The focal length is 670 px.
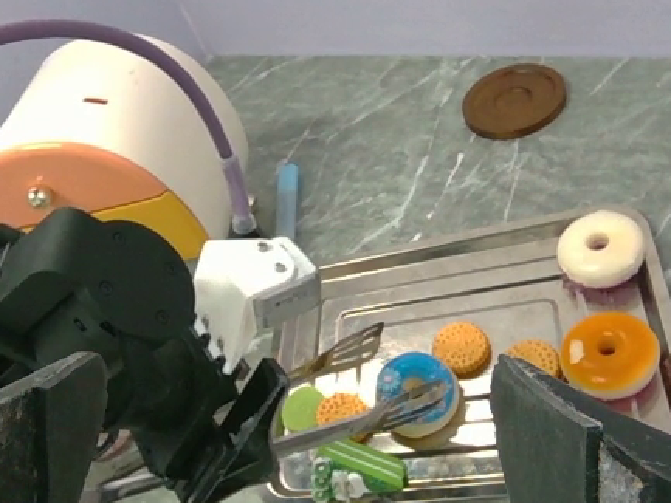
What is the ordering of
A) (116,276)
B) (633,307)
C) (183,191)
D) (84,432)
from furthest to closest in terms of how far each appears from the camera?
(183,191) > (633,307) > (116,276) > (84,432)

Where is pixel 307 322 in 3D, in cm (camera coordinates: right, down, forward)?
(-2.8, 7.1, 66.4)

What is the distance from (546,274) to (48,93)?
1.572ft

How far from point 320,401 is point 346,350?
2.44 inches

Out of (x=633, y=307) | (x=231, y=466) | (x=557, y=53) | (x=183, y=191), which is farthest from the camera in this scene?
(x=557, y=53)

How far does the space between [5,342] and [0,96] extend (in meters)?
0.671

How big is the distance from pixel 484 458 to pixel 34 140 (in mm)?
451

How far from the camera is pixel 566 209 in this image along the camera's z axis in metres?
0.634

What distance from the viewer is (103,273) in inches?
10.53

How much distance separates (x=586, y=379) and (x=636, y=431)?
426 millimetres

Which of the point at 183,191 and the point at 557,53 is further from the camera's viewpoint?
the point at 557,53

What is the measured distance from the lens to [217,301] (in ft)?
1.165

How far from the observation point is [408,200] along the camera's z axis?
2.362ft

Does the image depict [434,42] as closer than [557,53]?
No

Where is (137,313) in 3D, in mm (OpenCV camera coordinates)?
(-81, 25, 272)

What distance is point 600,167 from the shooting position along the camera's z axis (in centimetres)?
65.0

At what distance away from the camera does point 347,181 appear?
773 millimetres

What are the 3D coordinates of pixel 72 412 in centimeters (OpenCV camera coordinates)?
(-5.1, 3.1, 12.8)

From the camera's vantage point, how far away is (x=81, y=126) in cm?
57.3

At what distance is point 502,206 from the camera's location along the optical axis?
0.665 m

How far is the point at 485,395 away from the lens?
1.786ft

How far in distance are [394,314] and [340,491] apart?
182 millimetres
